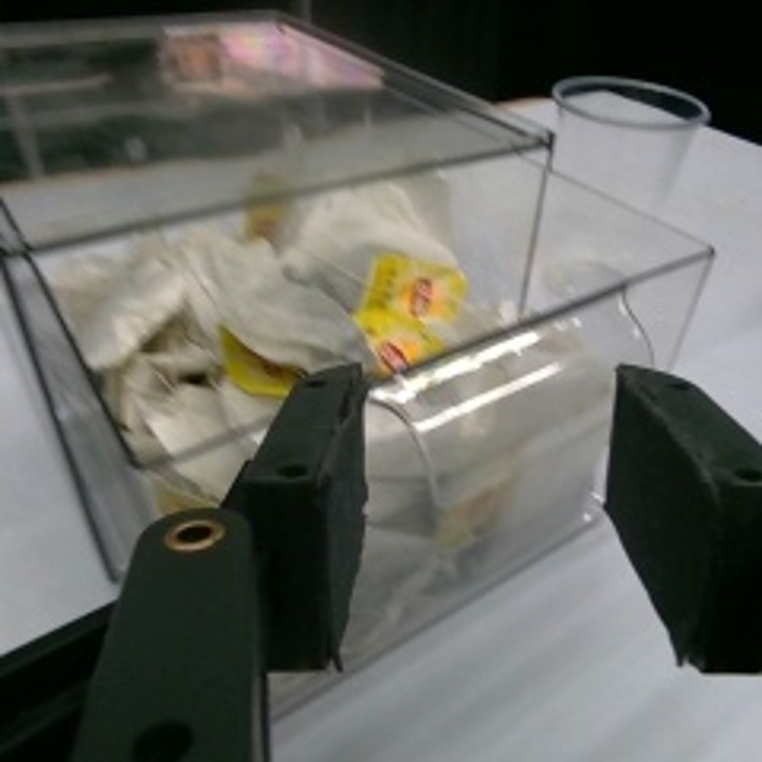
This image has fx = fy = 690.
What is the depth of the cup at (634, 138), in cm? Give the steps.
Actual size ≈ 6.3 cm
Edges: (557, 102), (684, 161)
Apparent size = sqrt((684 - 557)^2 + (161 - 102)^2) = 140 px
Distance = focal length * actual size / apparent size = 690 * 6.3 / 140 = 31.1 cm
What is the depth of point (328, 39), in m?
0.298
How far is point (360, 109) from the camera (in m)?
0.277
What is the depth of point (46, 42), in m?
0.276
